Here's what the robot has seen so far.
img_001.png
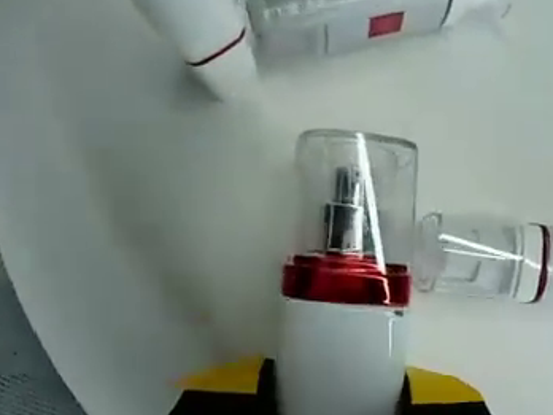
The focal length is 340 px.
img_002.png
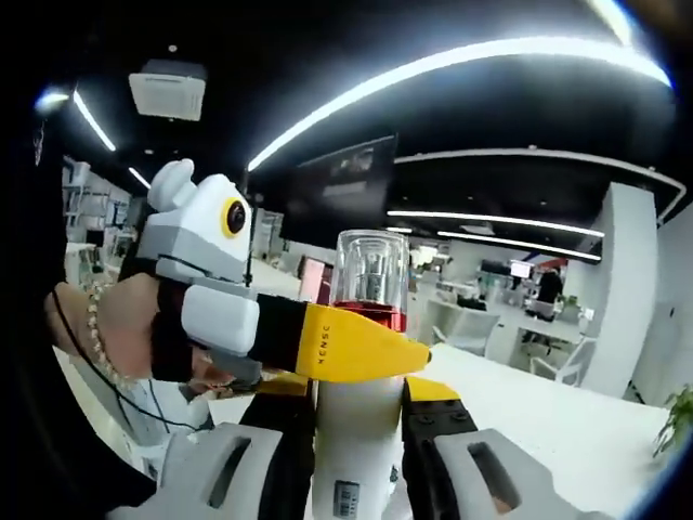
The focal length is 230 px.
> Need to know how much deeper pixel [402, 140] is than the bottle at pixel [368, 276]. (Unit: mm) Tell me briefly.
Pixel [402, 140] sits 2714 mm further back.
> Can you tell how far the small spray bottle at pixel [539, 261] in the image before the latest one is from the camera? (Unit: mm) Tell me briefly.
About 84 mm.
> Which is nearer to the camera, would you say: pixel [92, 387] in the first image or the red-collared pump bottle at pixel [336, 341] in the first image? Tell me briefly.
The red-collared pump bottle at pixel [336, 341] in the first image is closest.
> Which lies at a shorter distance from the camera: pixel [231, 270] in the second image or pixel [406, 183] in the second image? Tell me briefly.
It's pixel [231, 270] in the second image.
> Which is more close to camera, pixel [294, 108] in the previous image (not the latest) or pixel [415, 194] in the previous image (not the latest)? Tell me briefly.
Pixel [415, 194] in the previous image (not the latest) is closest.
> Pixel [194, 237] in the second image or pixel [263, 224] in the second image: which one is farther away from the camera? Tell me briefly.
Pixel [263, 224] in the second image lies farther out.
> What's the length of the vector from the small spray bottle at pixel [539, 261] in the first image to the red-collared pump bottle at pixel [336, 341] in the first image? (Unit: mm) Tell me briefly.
The distance is about 72 mm.
